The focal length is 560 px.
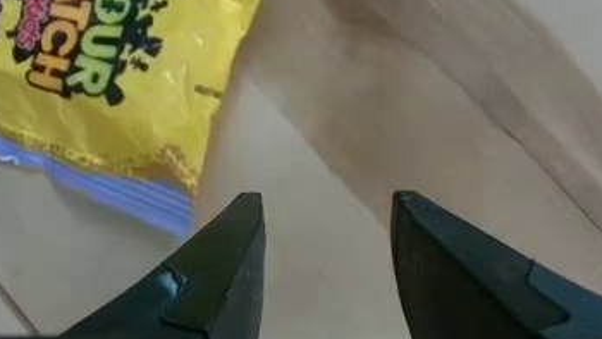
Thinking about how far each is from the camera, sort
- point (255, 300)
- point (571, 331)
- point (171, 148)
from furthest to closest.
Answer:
1. point (171, 148)
2. point (255, 300)
3. point (571, 331)

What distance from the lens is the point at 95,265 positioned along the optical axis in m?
0.144

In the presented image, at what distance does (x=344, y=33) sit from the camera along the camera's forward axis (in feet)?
0.441

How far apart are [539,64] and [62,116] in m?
0.114

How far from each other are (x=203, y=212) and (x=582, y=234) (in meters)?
0.090

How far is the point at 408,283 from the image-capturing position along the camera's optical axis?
101mm

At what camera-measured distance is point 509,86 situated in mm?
131

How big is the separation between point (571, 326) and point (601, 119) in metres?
0.083

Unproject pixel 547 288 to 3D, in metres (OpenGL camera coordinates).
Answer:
(0.031, -0.015, -0.072)

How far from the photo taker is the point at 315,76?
5.34 inches

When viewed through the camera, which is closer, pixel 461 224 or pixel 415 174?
pixel 461 224

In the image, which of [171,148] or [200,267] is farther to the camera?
[171,148]

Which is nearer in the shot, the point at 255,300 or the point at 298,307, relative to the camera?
the point at 255,300

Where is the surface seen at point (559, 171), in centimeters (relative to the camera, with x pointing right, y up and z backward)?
(6.0, 0.0, -13.1)

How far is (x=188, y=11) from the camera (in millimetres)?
130

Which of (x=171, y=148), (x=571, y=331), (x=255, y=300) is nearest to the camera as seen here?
(x=571, y=331)

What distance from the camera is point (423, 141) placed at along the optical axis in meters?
0.134

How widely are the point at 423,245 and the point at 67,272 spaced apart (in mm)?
97

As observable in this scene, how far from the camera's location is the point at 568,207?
0.431 feet

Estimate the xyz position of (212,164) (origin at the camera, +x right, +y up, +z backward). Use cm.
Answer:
(-2.2, 0.1, -13.9)

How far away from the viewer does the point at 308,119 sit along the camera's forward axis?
0.448 ft

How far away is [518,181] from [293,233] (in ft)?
0.179
